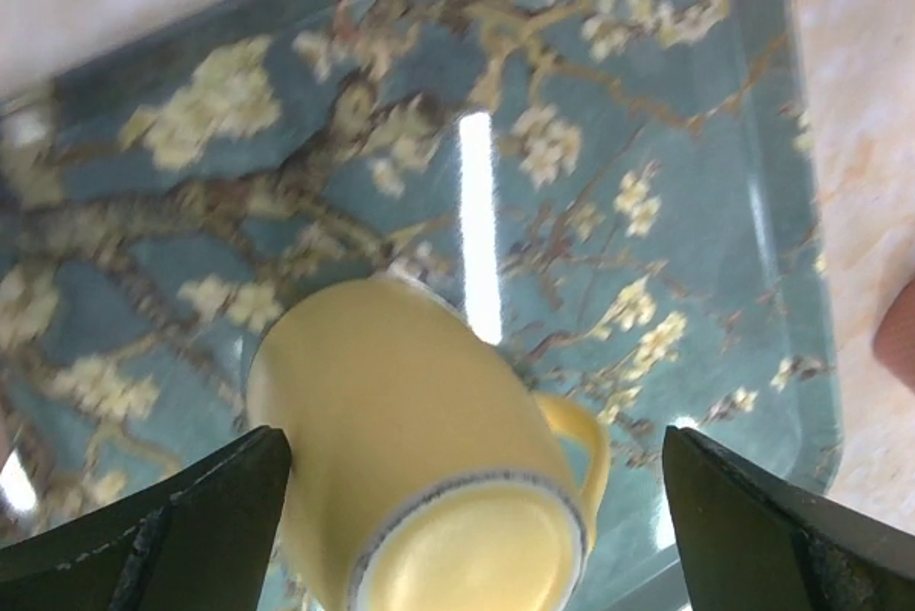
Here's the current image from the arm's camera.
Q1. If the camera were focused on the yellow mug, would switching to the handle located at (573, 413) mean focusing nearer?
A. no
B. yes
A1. A. no

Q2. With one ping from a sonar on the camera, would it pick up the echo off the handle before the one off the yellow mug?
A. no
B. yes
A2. A. no

